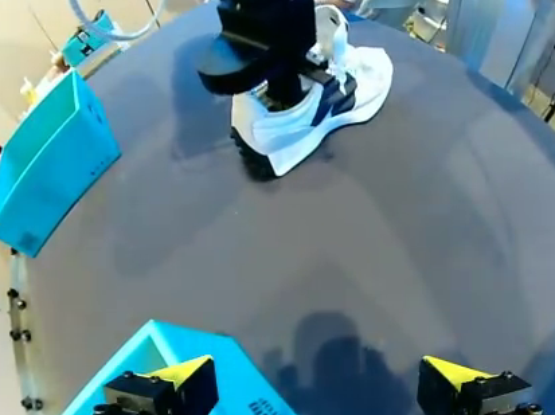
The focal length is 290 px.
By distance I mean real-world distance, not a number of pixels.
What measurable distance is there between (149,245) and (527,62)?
105.1cm

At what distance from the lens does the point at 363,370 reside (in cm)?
24.1

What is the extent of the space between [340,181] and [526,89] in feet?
2.88

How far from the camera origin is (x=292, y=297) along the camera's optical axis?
0.30 metres

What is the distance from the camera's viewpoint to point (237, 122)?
321mm

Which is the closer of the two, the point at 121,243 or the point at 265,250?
the point at 265,250

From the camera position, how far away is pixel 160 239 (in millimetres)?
372

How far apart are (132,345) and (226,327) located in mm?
145

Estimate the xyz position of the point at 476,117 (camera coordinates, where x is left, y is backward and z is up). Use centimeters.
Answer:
(-31.7, -37.1, 16.6)

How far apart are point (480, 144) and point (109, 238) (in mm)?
593

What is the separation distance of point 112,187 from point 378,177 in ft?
1.45

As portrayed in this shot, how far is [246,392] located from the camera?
19.2cm

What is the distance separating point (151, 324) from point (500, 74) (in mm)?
1021

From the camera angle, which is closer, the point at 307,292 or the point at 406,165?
the point at 307,292

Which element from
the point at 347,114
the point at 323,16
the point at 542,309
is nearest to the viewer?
the point at 542,309

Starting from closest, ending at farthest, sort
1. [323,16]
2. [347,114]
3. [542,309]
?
[542,309]
[323,16]
[347,114]

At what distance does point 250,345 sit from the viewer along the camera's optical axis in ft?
0.92

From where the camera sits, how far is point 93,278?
37.3 centimetres

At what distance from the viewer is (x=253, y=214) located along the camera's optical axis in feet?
1.17

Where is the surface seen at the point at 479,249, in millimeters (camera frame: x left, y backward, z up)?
(-237, -273, -42)

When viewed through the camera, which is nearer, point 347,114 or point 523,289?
point 523,289

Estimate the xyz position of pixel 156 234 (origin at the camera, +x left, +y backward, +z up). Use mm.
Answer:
(173, -378, -32)

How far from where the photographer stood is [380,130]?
385 millimetres
